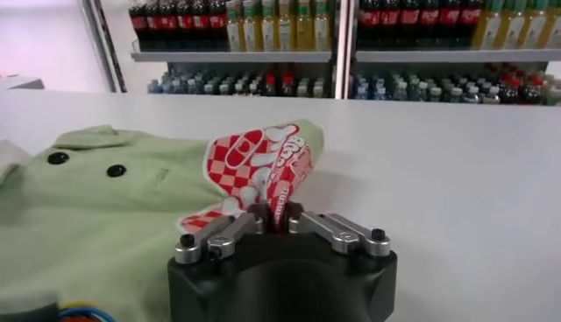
- In the actual world, point (x=131, y=203) is how far from point (x=306, y=60)? Roughly is fine.
- 108 cm
- What is the direct line distance between the printed cloth seen at (x=259, y=171) and the shirt seen at (x=105, y=210)? Roughly is fine.
- 14 cm
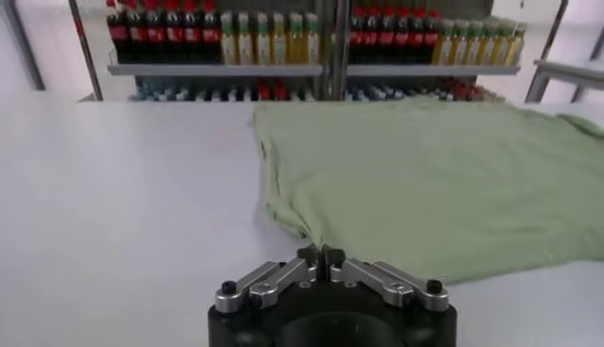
- In the actual world, point (x=464, y=58) is how far from the fabric seen at (x=377, y=207)? Roughly is fine.
- 146 cm
- What is the direct line distance between point (x=562, y=176) and point (x=260, y=250)? Roughly is fine.
- 40 cm
